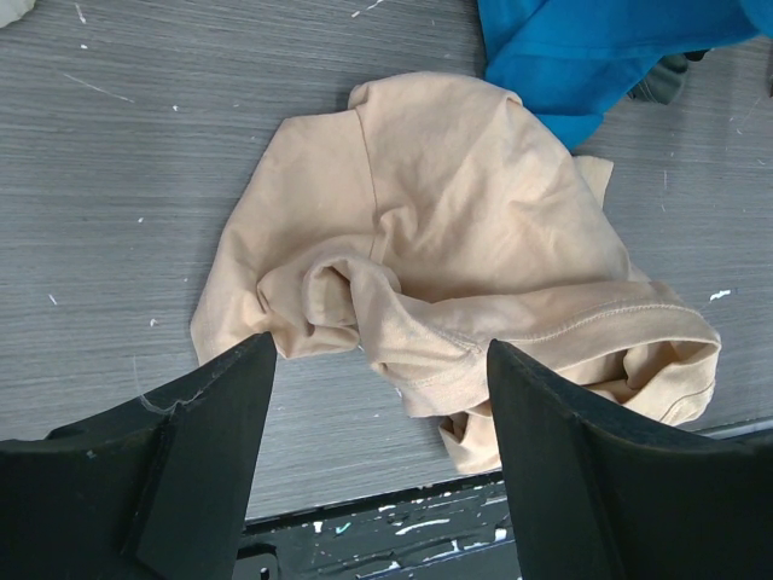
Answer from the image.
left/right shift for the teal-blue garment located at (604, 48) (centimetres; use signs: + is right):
15.3
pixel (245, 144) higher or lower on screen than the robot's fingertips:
higher
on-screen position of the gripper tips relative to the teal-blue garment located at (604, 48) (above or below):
below
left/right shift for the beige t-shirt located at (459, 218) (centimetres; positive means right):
4.8
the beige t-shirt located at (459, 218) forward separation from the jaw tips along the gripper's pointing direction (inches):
5.7
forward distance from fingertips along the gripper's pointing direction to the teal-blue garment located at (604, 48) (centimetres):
25.8
